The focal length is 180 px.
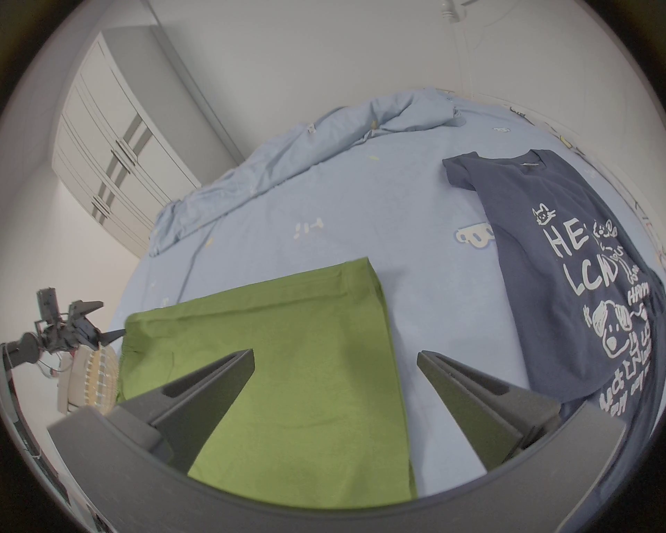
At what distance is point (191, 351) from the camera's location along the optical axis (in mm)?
186

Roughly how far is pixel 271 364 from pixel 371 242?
169 mm

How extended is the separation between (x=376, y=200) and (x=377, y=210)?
26 millimetres

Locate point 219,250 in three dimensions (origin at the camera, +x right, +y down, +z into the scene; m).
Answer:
(-0.247, -0.035, 0.350)

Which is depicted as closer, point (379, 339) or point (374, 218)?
point (379, 339)

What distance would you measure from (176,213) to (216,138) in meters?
0.871

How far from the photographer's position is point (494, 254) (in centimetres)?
14.5

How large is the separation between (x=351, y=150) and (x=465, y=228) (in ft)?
1.213

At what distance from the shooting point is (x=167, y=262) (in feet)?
1.574

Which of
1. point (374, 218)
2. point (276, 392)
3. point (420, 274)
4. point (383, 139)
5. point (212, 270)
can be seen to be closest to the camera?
point (276, 392)

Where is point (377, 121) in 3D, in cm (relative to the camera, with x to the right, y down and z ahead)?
(12.6, -40.3, 41.0)

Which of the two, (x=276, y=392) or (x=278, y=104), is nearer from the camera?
(x=276, y=392)

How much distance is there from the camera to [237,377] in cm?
7.1

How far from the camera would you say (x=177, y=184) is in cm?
88.9

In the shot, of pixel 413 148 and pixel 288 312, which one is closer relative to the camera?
pixel 288 312

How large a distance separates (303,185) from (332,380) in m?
0.373

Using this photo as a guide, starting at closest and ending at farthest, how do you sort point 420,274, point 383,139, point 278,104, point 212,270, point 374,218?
point 420,274
point 374,218
point 212,270
point 383,139
point 278,104

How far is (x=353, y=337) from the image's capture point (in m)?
0.137

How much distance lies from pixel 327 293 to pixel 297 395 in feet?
0.299

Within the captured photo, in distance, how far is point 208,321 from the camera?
207mm

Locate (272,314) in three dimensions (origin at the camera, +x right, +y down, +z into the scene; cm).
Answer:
(-6.3, 5.0, 18.0)

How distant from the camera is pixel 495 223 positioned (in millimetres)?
151

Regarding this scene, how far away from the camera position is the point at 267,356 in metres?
0.153
